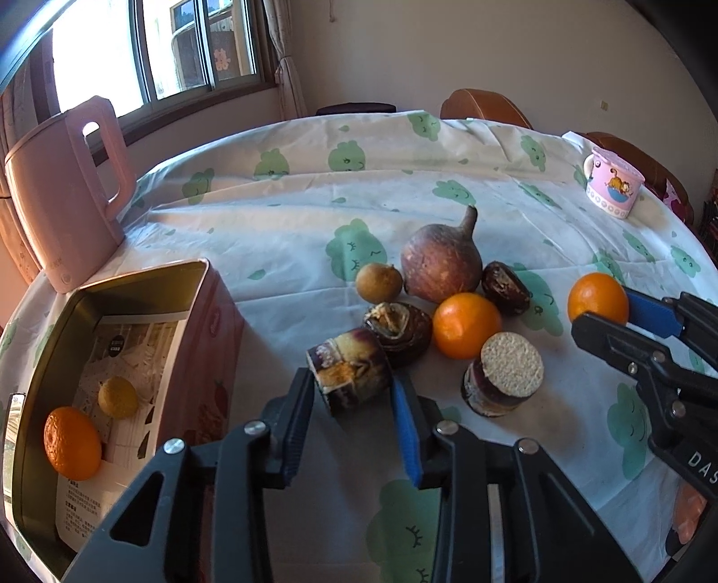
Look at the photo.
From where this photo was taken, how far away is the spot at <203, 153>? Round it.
Depth: 28 centimeters.
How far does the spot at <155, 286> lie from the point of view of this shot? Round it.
Roughly 14 centimeters from the viewpoint.
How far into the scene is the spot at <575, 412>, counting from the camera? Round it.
10 centimeters.
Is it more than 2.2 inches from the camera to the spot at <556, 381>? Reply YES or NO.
YES
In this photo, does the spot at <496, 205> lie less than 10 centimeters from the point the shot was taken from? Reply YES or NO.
NO
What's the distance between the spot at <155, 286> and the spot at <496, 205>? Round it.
Close to 31 centimeters.
